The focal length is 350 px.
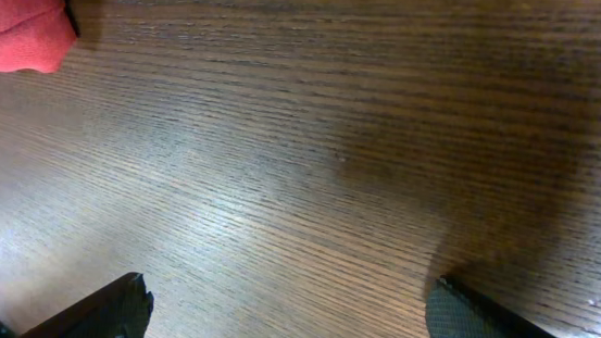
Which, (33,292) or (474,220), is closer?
(474,220)

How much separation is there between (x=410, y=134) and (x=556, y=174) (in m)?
0.03

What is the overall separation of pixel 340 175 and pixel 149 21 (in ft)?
0.28

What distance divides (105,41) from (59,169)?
9.0 centimetres

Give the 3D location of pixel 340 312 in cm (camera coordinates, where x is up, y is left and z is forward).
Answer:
(-4.9, -1.4, 12.1)

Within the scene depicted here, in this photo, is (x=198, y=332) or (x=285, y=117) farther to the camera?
(x=198, y=332)

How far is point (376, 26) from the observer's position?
0.277ft

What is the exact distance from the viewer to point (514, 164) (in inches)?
3.16

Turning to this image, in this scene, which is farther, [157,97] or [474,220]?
[157,97]

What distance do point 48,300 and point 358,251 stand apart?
0.27 meters

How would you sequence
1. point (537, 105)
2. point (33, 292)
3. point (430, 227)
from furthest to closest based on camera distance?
point (33, 292), point (430, 227), point (537, 105)

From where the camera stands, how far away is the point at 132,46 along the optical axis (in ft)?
0.42

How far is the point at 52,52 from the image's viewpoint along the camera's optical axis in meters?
0.13

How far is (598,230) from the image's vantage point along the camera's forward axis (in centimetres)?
7.7

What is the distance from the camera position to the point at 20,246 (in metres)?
0.25

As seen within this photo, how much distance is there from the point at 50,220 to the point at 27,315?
16.0cm

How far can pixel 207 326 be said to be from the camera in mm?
164

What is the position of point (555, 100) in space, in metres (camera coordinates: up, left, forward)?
(0.014, -0.052, 0.073)

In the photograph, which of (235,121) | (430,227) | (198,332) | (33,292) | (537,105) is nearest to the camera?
(537,105)

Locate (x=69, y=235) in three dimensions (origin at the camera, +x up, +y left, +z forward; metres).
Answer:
(-0.040, 0.139, 0.205)

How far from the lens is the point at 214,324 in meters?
0.16

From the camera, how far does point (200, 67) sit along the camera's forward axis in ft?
0.38

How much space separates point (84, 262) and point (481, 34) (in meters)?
0.23
